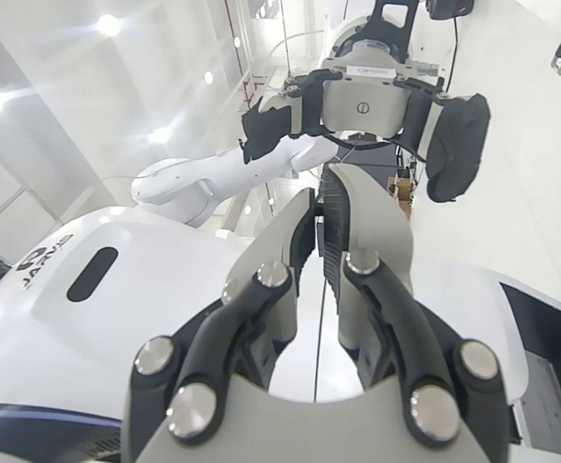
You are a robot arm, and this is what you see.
Question: From where this photo was taken, how far away is the point at (173, 8) in mm?
Answer: 5731 millimeters from the camera.

Question: What's the distance from my viewpoint to the point at (361, 288) in mm?
Answer: Somewhere near 86 millimeters.

Question: Quick sanity check: the point at (524, 335) more than 240 millimeters out from the camera?
Answer: yes

Question: How far into the scene is the point at (467, 106), counting from the camera in mm?
Answer: Depth: 152 millimeters.

Question: which one is more distant the point at (479, 317) or the point at (199, 307)
Answer: The farther one is the point at (199, 307).

Question: Check whether the distance from the camera to the point at (281, 381) exceeds 500 millimeters.
Answer: no

